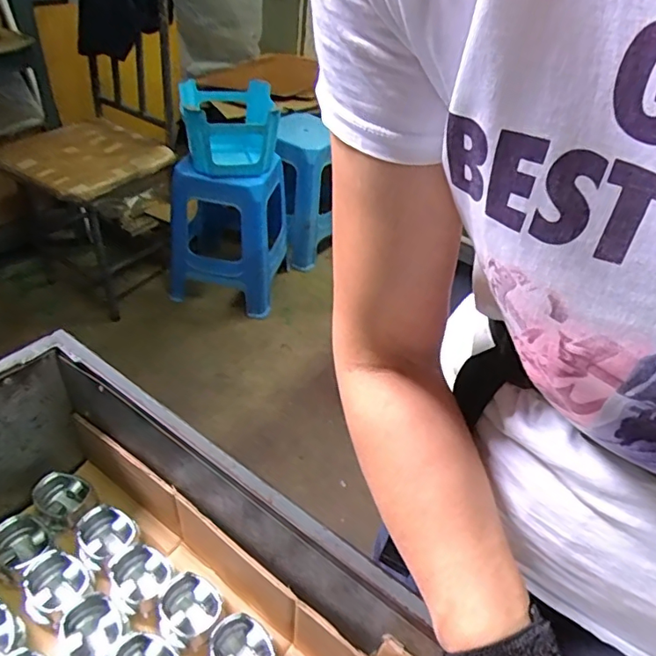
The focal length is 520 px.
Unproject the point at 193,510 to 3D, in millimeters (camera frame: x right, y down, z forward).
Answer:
(-165, 223, 637)

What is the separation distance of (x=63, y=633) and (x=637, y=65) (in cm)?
71.6

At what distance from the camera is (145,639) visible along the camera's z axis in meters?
0.594

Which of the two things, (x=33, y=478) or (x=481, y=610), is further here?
(x=33, y=478)

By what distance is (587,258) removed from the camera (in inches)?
7.91

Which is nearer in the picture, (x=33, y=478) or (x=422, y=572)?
(x=422, y=572)

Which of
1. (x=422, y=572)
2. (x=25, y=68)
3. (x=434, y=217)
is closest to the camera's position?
(x=434, y=217)

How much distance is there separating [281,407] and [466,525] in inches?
47.07

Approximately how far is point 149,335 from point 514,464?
1.424 metres

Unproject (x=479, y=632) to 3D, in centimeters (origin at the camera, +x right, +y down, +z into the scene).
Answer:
(8.0, 16.2, 27.7)

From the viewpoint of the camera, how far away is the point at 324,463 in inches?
52.84

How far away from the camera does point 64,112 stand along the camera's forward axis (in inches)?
72.40

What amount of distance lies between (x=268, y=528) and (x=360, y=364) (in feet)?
0.990

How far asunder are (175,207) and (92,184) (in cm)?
26.2

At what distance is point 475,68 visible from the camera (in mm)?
190

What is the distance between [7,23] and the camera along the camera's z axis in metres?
1.755

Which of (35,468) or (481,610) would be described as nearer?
(481,610)

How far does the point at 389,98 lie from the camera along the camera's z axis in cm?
23.1

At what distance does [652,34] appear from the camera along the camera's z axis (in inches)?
6.18

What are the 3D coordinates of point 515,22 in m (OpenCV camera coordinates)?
(0.063, -0.103, 0.176)

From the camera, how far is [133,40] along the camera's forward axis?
1487 millimetres

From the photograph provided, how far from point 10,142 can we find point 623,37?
1661 mm

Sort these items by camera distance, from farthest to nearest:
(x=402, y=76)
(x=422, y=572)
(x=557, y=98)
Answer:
(x=422, y=572) > (x=402, y=76) > (x=557, y=98)
